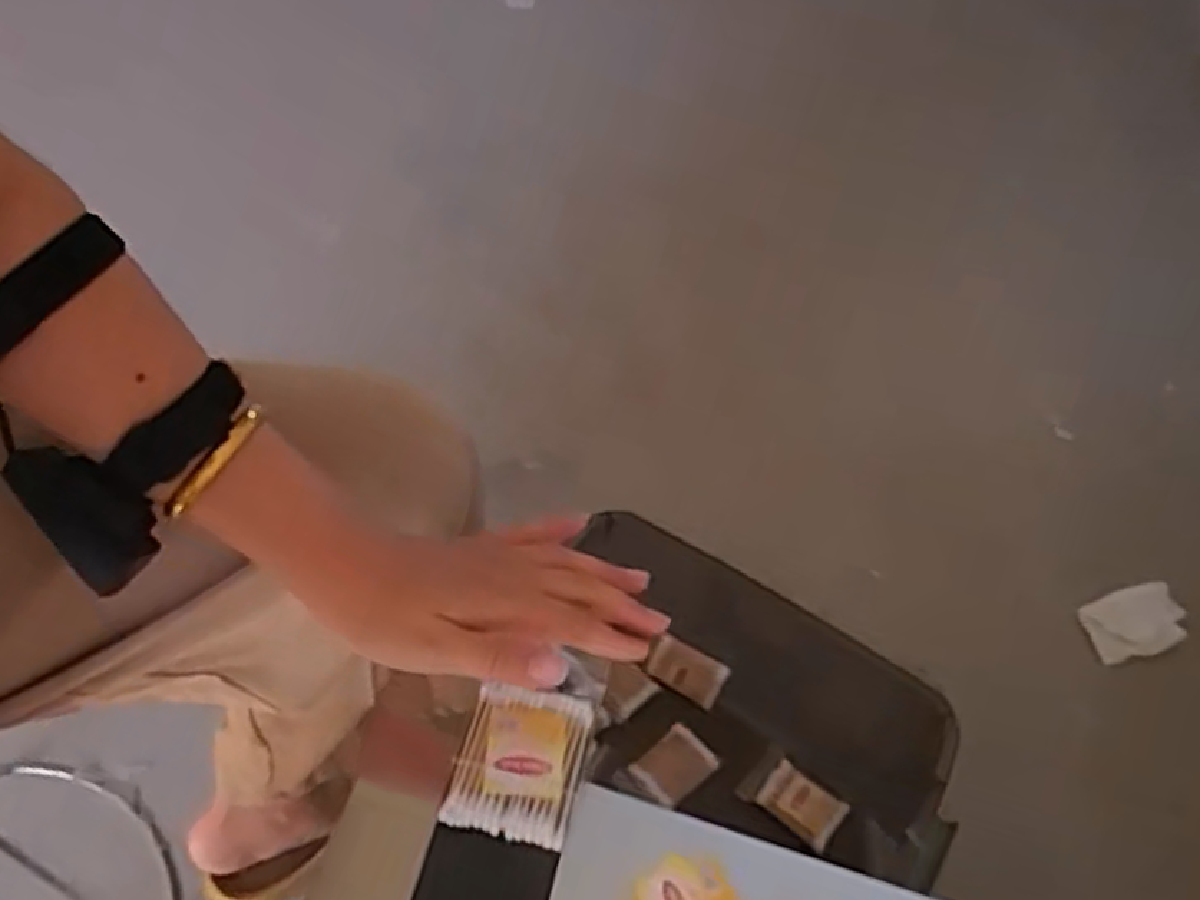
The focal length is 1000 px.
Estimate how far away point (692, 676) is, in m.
0.986
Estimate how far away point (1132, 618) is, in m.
1.071
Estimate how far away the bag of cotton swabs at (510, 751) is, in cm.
51.4
